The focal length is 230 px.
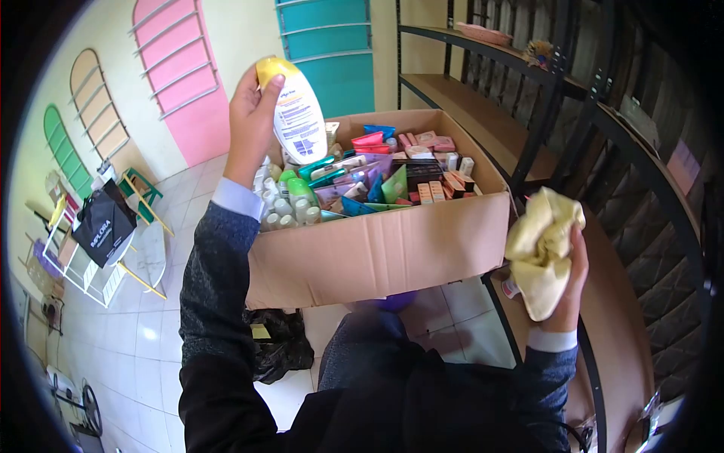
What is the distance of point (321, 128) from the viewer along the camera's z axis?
0.960 ft

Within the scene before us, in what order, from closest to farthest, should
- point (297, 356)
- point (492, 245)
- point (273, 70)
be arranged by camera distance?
point (273, 70), point (492, 245), point (297, 356)

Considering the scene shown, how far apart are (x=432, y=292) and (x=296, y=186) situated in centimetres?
72.7

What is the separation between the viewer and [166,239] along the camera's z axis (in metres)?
1.056

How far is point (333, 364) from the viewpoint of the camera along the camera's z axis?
0.520 metres

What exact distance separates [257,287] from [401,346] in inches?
17.01

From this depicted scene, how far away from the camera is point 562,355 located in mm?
202

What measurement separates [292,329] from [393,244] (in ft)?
2.276

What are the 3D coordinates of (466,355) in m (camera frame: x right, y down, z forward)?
(0.387, 0.455, 0.726)

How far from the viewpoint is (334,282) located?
39.3 centimetres

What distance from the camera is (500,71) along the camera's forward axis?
1.025 m

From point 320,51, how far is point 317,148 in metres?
1.481

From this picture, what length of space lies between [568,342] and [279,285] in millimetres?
481

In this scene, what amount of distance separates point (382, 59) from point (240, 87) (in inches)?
62.25

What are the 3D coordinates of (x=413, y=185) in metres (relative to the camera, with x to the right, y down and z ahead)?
(0.101, -0.101, 0.462)

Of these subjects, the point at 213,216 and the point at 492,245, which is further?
the point at 492,245

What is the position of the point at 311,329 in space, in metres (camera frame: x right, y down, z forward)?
(-0.210, 0.381, 0.864)

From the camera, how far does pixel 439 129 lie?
1.927 feet

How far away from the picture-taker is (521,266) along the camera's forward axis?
0.235 metres

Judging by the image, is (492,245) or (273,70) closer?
(273,70)

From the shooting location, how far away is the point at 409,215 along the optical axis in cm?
35.9

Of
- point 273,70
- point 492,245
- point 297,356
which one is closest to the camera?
point 273,70
